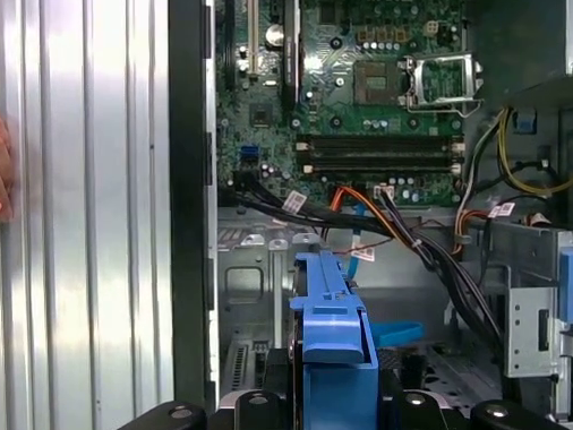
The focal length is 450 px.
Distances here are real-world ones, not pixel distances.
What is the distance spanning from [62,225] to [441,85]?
38.9 cm

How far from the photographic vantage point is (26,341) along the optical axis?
17.42 inches

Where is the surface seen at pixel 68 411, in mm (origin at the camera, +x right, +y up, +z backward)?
(-213, -192, -449)

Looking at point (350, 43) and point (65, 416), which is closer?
point (350, 43)

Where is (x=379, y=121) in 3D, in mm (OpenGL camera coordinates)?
(90, 90, -425)

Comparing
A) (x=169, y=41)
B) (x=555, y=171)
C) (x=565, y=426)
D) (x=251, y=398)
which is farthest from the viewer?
(x=555, y=171)

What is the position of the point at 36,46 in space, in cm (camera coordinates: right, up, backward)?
(-23.7, 16.0, -42.4)

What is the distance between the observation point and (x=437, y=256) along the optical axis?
37.7cm

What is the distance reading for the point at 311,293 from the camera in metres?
0.170

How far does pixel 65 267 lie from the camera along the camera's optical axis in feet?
1.441

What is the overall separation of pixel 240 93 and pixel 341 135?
10.2 cm

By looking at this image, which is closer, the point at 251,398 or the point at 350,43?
the point at 251,398

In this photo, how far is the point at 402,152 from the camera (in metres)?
0.422

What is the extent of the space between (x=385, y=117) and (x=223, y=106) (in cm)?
15.4

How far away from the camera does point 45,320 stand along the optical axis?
44.1 cm

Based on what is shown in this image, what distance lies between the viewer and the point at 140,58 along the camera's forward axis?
1.412ft

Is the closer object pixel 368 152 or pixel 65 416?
pixel 368 152

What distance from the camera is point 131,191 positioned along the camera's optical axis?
439 mm

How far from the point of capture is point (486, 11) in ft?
1.294

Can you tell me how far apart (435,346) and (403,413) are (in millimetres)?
383

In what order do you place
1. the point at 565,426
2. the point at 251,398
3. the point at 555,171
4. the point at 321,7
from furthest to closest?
the point at 555,171 → the point at 321,7 → the point at 565,426 → the point at 251,398

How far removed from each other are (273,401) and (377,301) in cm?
36.1

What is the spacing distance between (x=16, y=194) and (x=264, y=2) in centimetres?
29.6
